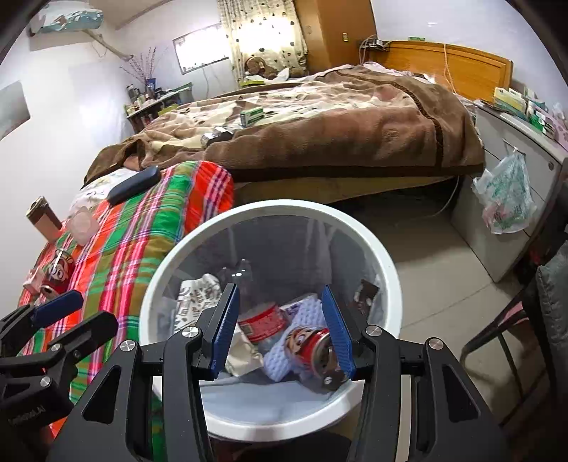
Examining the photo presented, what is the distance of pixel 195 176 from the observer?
1.389 feet

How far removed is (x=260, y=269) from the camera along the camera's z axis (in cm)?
29.4

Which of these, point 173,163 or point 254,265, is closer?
point 254,265

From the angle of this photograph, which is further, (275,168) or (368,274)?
(275,168)

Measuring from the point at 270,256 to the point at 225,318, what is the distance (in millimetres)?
195

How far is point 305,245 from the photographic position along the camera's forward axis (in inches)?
10.38

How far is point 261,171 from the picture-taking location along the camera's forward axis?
22.63 inches

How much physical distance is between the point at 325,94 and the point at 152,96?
2.160 metres

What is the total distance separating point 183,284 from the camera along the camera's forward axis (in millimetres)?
226

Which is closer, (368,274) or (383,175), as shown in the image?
(368,274)

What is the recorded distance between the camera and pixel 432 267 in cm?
66.1

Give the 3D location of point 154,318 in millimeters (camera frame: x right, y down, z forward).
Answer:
(-122, 82, 180)

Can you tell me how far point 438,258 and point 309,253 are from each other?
714mm

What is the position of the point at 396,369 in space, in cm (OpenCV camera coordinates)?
(3.9, 4.4, 5.4)

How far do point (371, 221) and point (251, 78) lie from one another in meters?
2.123

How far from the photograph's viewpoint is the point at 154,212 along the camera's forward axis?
0.997 ft

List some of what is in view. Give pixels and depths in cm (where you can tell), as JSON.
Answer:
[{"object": "brown sachet", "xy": [366, 293], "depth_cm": 15.6}, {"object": "patterned paper cup", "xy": [194, 297], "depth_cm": 21.9}, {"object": "red cartoon can", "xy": [309, 343], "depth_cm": 16.2}, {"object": "plastic bag", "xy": [504, 199]}, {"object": "white round trash bin", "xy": [387, 263], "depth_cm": 16.5}]

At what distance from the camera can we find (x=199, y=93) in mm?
2124
